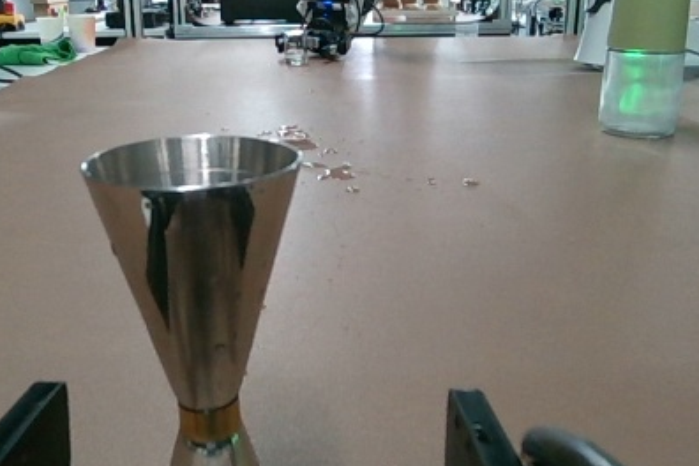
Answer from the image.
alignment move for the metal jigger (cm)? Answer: 1.0 cm left, then 5.7 cm up
